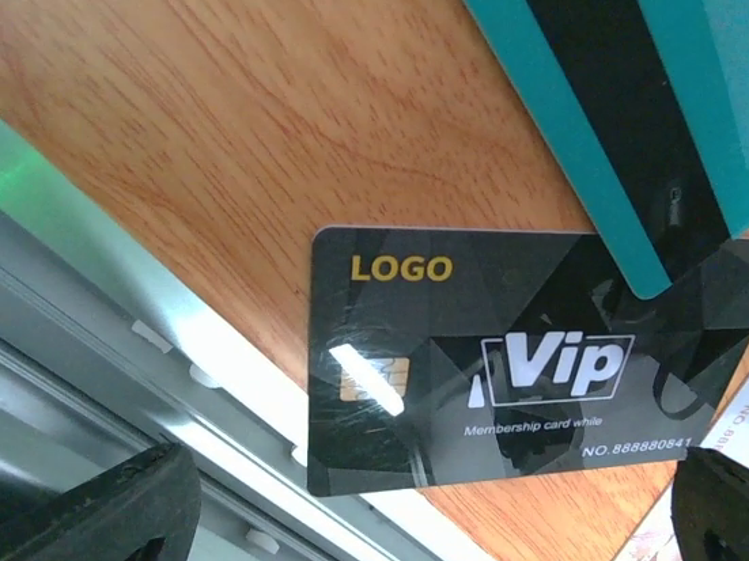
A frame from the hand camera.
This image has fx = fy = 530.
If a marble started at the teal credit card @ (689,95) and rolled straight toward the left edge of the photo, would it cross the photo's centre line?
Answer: yes
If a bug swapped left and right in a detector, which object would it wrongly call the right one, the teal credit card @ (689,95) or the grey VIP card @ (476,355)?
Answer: the grey VIP card
